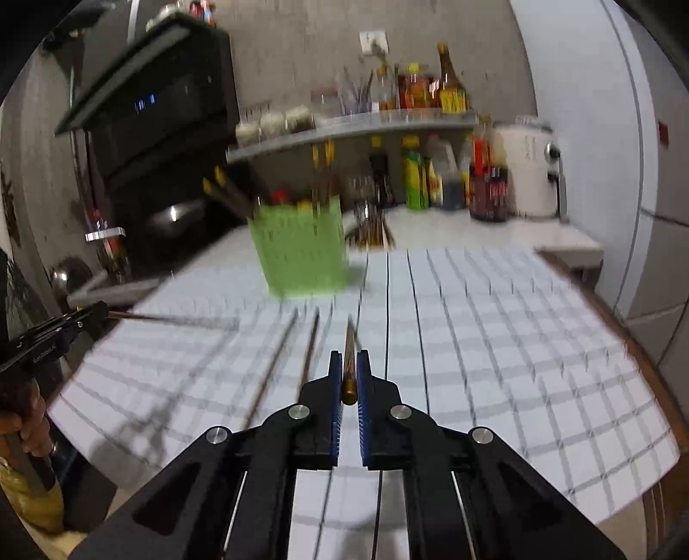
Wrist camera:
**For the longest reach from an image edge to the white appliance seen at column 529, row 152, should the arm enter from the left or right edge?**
left

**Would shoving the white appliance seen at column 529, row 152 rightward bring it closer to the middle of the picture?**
no

